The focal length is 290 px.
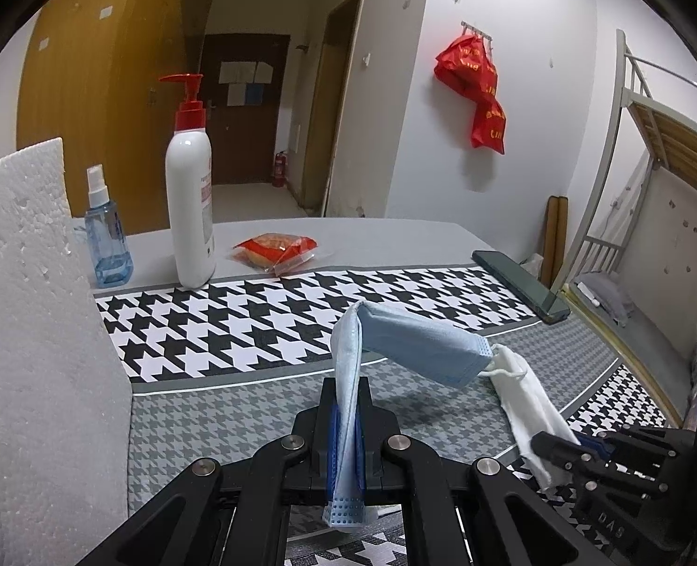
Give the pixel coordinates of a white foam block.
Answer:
[29,313]

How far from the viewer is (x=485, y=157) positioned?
134.2 centimetres

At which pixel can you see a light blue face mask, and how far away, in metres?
(418, 346), 0.134 metres

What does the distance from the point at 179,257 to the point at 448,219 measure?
4.848 ft

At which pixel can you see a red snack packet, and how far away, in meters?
(275, 250), 0.290 meters

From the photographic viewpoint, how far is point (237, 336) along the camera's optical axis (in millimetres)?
210

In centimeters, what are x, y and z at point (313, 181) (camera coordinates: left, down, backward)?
(32.8, -98.0, -264.8)

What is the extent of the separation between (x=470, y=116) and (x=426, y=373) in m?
1.480

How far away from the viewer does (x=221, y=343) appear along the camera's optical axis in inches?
7.89

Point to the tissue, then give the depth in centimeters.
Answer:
[526,402], 16.5 centimeters

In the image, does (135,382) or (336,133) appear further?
(336,133)

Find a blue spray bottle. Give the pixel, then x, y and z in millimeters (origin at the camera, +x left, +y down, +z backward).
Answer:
(106,238), at (245, -53, -216)

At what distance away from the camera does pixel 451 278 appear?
0.348 m

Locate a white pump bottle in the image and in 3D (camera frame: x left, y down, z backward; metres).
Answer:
(191,201), at (0.130, -0.071, -0.209)

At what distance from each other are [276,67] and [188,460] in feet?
12.746

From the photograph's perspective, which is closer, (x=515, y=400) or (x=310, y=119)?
(x=515, y=400)

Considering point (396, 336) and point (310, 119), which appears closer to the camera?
point (396, 336)

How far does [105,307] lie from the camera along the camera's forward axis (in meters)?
0.206

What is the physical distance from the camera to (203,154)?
20.4cm

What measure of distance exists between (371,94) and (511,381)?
1.611 meters

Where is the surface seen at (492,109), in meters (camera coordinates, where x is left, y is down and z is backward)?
(-0.699, -0.867, -1.100)

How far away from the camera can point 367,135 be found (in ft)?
4.713

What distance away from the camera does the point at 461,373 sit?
0.146m
